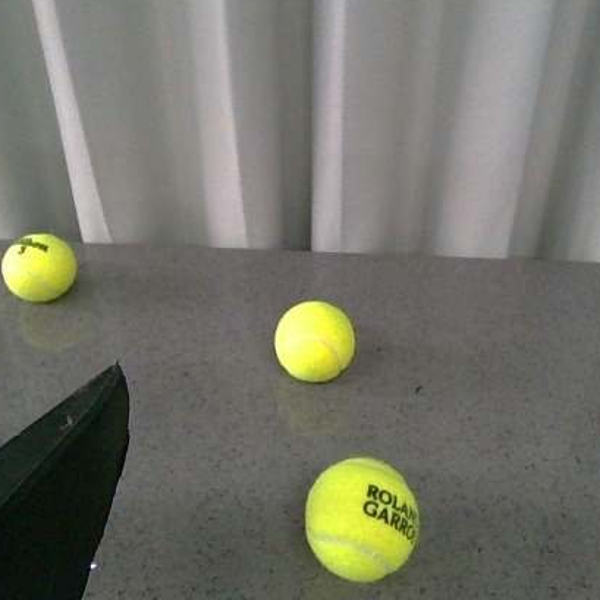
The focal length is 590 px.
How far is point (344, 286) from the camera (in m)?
0.644
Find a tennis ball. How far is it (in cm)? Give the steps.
Pixel: (361, 515)
Endpoints: (310, 545), (411, 494)
Size in pixels = √((411 - 310)² + (545 - 494)²) = 113 px
Real size ≈ 6.6 cm
Distance from the camera = focal length · real size / size in pixels = 590 · 6.6 / 113 = 34.5 cm
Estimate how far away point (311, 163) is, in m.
0.678
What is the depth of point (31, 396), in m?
0.485
